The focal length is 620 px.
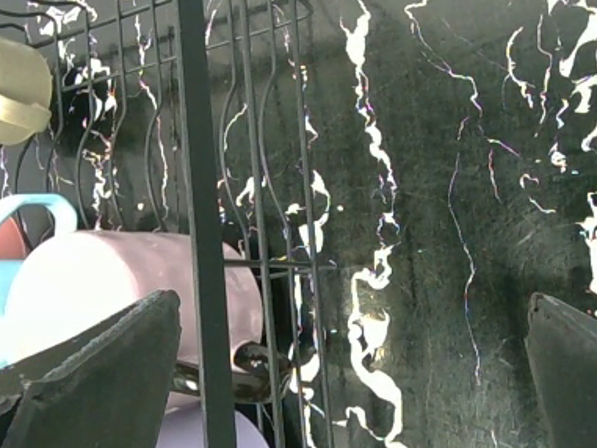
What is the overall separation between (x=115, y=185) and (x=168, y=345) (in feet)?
0.92

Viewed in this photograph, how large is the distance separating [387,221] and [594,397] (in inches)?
8.57

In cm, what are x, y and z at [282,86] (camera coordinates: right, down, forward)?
(-0.8, -7.8, 35.3)

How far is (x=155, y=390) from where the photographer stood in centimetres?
13.6

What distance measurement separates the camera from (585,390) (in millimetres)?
107

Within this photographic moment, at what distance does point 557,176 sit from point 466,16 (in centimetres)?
9.4

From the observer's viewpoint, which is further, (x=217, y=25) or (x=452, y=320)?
(x=217, y=25)

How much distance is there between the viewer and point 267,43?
36.0 centimetres

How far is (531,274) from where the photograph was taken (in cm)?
28.2

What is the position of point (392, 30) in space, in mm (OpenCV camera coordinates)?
(50, -103, 324)

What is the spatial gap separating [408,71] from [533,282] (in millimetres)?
126

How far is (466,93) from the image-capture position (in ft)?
0.99

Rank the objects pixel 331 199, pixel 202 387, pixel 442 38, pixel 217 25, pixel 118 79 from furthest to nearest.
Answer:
1. pixel 118 79
2. pixel 217 25
3. pixel 331 199
4. pixel 442 38
5. pixel 202 387

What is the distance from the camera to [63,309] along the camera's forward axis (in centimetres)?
26.8

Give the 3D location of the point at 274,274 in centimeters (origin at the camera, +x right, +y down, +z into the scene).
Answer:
(-1.2, 2.8, 34.4)

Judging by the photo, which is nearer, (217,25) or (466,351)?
(466,351)

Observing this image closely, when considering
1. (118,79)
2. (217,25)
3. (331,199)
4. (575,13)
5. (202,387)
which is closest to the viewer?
(202,387)

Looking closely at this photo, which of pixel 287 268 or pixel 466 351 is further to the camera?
pixel 287 268

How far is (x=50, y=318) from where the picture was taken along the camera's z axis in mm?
272

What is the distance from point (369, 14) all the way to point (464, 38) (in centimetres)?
5.6

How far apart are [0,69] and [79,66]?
6.2 cm

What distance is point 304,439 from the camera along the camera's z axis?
330mm

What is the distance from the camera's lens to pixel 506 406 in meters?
0.28
